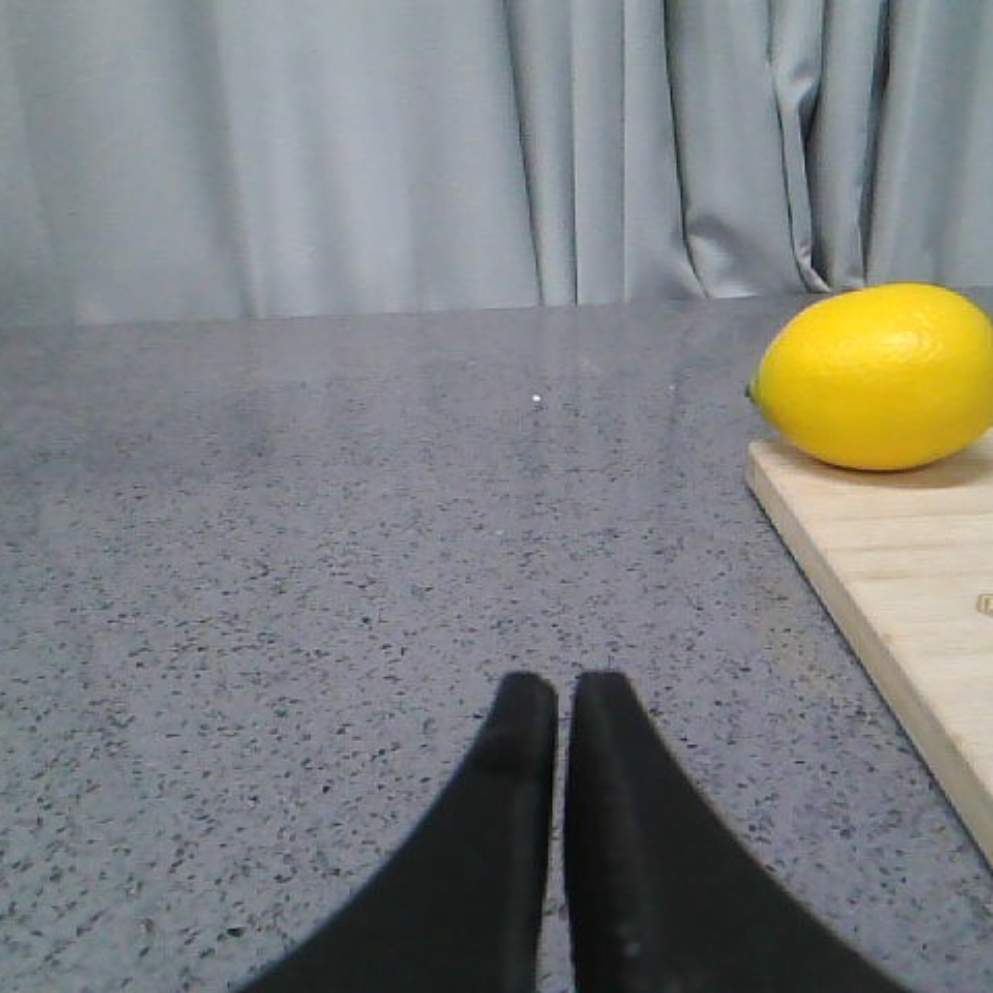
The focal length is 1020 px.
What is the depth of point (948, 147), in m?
0.712
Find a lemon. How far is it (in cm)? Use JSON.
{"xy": [892, 373], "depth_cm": 33.9}
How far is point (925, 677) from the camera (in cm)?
25.4
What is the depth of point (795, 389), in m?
0.357
